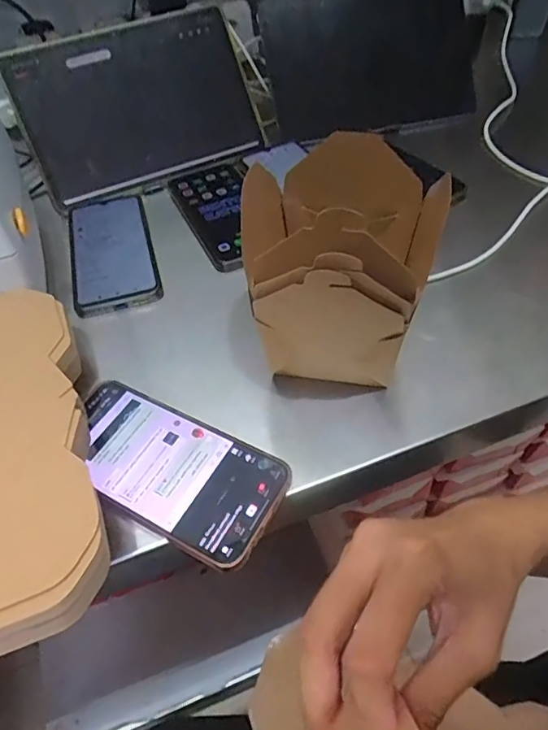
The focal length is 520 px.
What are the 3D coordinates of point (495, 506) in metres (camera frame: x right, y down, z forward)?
(0.117, 0.075, 0.276)

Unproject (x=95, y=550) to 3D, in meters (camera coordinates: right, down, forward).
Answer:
(-0.091, 0.095, 0.268)

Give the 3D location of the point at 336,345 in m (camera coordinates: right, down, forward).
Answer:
(0.041, -0.013, 0.346)

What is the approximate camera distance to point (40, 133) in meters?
0.558

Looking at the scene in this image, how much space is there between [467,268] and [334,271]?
23.3cm

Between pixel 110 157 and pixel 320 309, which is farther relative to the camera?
pixel 110 157

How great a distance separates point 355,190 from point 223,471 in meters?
0.217

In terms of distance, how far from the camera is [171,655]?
0.862 metres

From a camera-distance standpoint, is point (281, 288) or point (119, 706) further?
point (119, 706)

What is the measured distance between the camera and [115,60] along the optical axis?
1.913 feet

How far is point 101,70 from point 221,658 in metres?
0.868

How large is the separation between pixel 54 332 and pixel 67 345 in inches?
0.55

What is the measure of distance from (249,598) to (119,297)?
61.2 cm

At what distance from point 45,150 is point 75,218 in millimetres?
83

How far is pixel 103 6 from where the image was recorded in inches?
31.13

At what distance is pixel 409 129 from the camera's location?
2.135 ft

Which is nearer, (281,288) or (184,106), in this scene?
(281,288)

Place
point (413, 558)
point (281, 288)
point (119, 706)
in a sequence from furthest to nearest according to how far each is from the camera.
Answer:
point (119, 706)
point (281, 288)
point (413, 558)

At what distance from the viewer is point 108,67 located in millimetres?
581

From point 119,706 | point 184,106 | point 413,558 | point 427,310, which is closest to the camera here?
point 413,558

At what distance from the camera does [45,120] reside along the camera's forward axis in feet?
1.835

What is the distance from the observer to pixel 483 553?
24.2cm

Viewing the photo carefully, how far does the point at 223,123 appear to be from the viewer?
63.4cm
